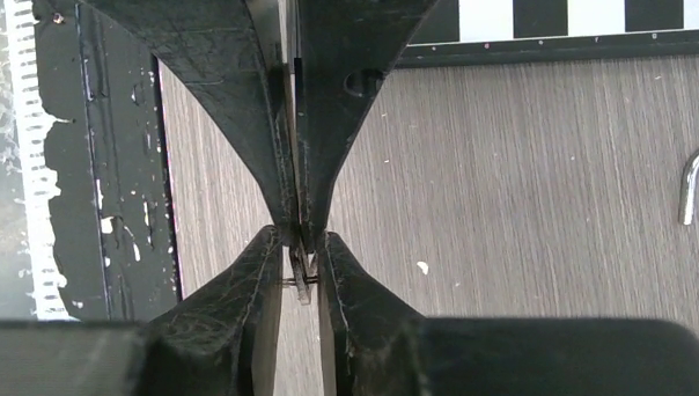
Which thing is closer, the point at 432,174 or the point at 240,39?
the point at 240,39

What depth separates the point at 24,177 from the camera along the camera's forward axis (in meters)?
0.399

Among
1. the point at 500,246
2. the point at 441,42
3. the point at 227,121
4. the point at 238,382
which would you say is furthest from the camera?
the point at 500,246

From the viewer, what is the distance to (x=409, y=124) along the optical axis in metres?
0.376

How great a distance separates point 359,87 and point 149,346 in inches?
2.87

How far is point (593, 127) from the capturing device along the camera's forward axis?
0.366m

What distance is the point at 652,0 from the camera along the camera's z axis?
0.340 meters

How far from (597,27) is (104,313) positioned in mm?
426

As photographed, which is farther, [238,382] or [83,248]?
[83,248]

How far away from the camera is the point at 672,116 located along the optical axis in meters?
0.362

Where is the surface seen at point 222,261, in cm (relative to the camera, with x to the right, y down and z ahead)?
(-10.1, 5.0, 39.2)

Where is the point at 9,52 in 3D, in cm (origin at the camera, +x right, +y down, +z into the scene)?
(-28.8, -12.3, 39.5)

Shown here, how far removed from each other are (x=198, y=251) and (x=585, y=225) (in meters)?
0.289

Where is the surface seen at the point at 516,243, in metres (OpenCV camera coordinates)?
(0.120, 0.033, 0.374)

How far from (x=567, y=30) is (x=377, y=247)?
19.9 cm

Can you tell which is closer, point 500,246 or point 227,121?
point 227,121

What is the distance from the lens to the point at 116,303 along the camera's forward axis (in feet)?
1.305

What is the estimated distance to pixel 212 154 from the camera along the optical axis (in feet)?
1.274

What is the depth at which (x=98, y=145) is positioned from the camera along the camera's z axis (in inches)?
15.52

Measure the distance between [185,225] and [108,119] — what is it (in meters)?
0.108

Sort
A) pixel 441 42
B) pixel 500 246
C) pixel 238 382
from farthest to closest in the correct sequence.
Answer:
pixel 500 246, pixel 441 42, pixel 238 382

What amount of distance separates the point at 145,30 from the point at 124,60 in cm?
36.0

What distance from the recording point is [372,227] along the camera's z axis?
0.381m
